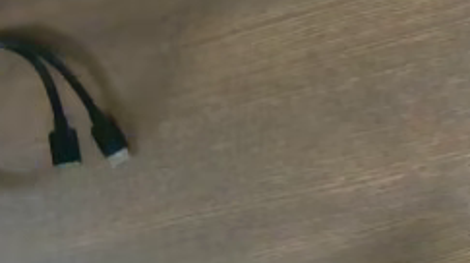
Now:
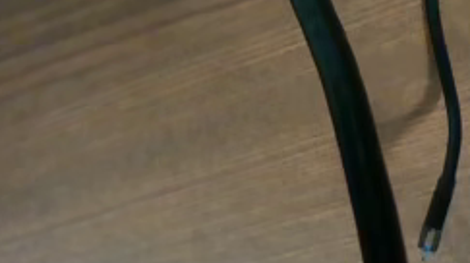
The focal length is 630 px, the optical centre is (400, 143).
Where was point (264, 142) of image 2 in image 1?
out of view
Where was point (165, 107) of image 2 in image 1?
out of view
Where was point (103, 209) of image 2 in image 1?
[230, 32]
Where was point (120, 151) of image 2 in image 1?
out of view
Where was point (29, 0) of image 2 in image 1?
out of view
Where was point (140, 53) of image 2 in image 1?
out of view
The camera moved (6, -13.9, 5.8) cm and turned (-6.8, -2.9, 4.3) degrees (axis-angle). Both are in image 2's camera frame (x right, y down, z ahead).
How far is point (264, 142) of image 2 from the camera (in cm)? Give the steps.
In image 1: out of view, so can't triangulate
Depth ≈ 29.6 cm
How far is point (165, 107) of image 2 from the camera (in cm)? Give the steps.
In image 1: out of view, so can't triangulate
Depth ≈ 30.3 cm
